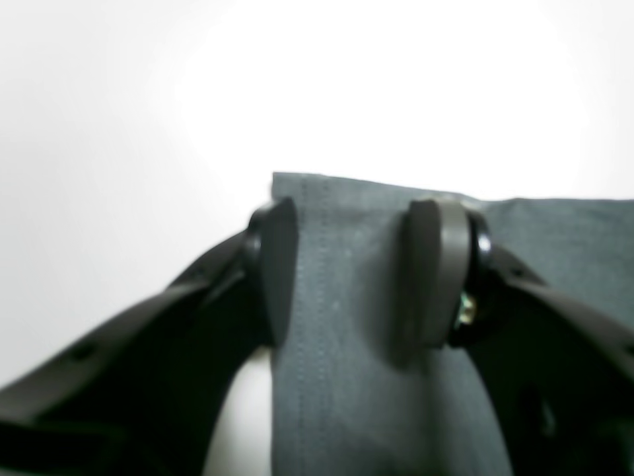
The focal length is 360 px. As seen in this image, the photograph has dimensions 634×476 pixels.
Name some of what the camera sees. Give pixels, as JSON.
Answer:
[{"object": "T-shirt", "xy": [625, 264]}]

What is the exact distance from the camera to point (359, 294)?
0.119 m

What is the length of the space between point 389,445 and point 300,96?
12.2 centimetres

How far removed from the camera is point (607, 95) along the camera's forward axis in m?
0.122

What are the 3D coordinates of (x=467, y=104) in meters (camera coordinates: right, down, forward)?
(0.055, -0.048, 0.125)

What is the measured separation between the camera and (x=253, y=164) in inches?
4.96

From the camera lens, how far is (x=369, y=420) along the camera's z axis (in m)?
0.116

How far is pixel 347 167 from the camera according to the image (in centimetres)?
12.6

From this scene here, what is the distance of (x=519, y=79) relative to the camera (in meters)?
0.124

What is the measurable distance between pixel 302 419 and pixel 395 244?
0.212ft

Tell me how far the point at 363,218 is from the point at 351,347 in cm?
4.3

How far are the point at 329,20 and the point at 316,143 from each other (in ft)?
0.146

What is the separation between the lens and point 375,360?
0.117 metres

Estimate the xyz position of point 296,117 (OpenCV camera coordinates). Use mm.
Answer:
(-7, -42, 126)

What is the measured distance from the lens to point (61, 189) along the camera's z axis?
12.9cm
